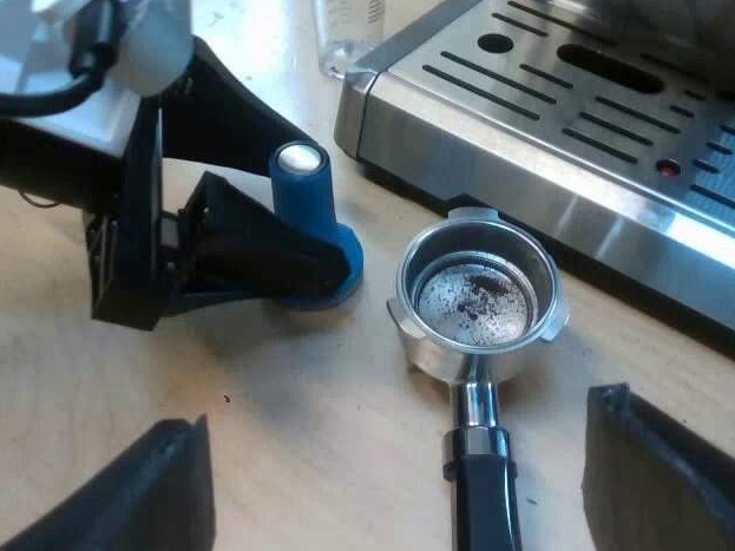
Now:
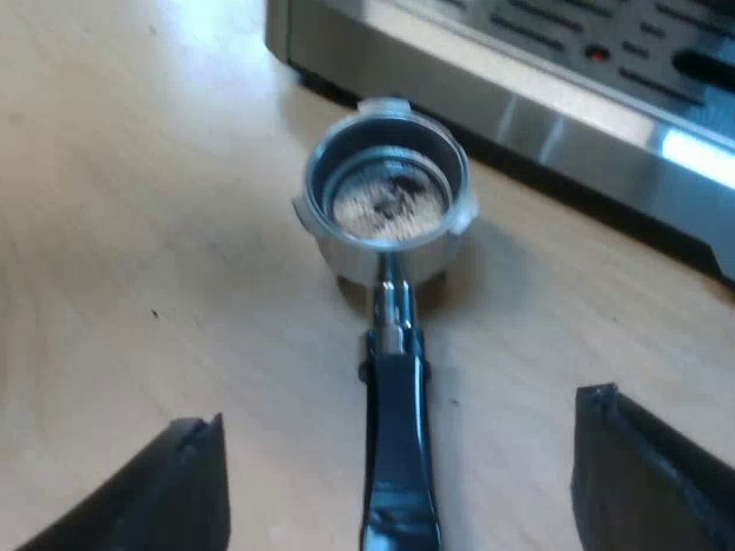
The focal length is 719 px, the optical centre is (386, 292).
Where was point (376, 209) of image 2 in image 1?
[460, 308]
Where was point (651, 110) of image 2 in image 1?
[723, 224]
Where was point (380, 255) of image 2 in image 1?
[468, 356]
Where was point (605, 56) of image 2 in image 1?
[675, 170]
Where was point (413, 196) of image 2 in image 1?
[495, 296]
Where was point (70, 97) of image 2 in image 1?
hidden
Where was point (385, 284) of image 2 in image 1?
[469, 383]
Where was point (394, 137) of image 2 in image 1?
[481, 242]
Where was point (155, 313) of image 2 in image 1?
[228, 399]
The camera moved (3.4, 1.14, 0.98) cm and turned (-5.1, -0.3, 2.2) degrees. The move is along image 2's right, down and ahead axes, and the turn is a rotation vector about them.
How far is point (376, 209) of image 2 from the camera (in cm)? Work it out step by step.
In image 1: (460, 308)
Lens distortion: small
With the camera's turn undone = (460, 308) rotated by (5.1, 0.3, -2.2) degrees = (463, 241)
Shift in x = 463 - 376 = 87 px
Pixels from centre = 463 - 386 = 77 px
Depth = (focal length × move right - pixels from centre × move ahead) / shift = (719 × 3.4 - 77 × 0.98) / 87 = (2444.6 - 75.46) / 87 = 2369.14 / 87 = 27.2 cm
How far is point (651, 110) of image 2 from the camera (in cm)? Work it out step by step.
In image 1: (723, 224)
Lens distortion: small
With the camera's turn undone = (723, 224) rotated by (5.1, 0.3, -2.2) degrees = (728, 145)
Shift in x = 728 - 651 = 77 px
Pixels from centre = 728 - 386 = 342 px
Depth = (focal length × move right - pixels from centre × move ahead) / shift = (719 × 3.4 - 342 × 0.98) / 77 = (2444.6 - 335.16) / 77 = 2109.44 / 77 = 27.4 cm
